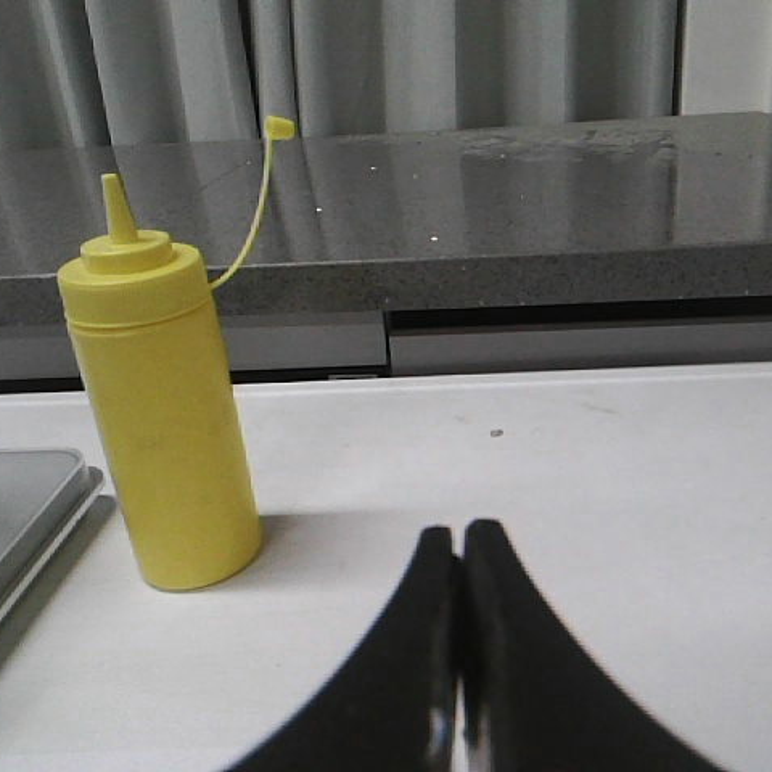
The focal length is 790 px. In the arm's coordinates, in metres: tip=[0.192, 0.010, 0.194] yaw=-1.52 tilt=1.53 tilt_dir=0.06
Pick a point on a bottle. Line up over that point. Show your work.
Bottle: pixel (145, 333)
Where the gripper would land: below the image
Gap right in the image ~ -0.141 m
Gap up in the image ~ 0.219 m
Image right, in the arm's axes = (cos(yaw), sin(yaw)) = (cos(-1.52), sin(-1.52)) = (0.051, -0.999)
Image up, in the arm's axes = (-sin(yaw), cos(yaw)) = (0.999, 0.051)
Move = gap right * image right + gap up * image up = -0.141 * (0.051, -0.999) + 0.219 * (0.999, 0.051) = (0.212, 0.152) m
New position = tip + move = (0.192, 0.010) + (0.212, 0.152) = (0.404, 0.162) m
Distance to move = sqrt(0.212**2 + 0.152**2) = 0.261 m
Lined up already (within 0.02 m)? 0.261 >= 0.02, so no
